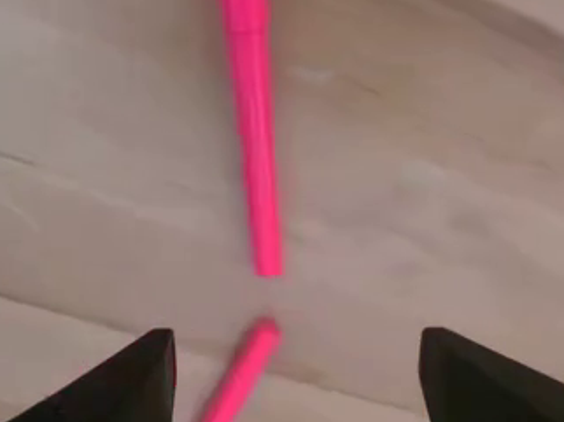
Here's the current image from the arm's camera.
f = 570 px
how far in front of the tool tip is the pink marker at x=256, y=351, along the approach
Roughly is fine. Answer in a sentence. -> For the fingertips to be even with the pink marker at x=256, y=351, the arm must advance 0.08 m.
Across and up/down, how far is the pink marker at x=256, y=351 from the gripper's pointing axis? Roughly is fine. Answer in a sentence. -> It's 0.01 m left and 0.04 m down in the gripper's frame.
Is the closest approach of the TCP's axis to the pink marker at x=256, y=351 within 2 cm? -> no
